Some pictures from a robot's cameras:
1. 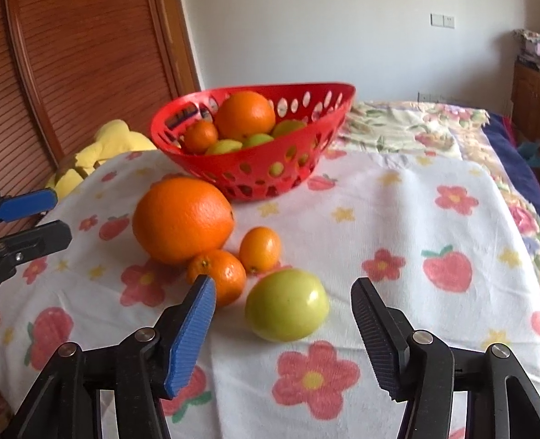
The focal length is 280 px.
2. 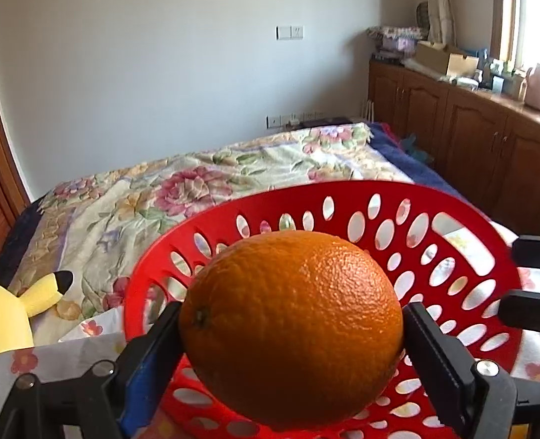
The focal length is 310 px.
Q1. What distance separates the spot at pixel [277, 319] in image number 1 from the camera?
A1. 160 mm

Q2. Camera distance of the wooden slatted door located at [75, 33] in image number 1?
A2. 648 mm

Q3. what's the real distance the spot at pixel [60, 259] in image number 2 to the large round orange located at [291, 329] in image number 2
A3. 843 mm

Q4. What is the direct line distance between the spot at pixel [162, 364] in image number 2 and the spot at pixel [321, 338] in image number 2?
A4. 50 mm

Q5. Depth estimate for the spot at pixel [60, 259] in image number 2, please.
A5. 686 mm

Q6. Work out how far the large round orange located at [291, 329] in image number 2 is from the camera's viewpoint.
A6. 74 mm

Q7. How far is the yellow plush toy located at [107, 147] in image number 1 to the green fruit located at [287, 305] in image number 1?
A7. 742 mm

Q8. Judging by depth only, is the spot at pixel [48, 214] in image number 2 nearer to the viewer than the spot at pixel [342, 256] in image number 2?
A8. No

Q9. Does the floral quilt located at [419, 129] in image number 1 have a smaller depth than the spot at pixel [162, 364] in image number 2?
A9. No

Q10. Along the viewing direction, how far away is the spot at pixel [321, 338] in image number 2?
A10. 73 mm

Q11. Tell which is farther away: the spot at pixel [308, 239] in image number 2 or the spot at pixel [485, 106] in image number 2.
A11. The spot at pixel [485, 106] in image number 2

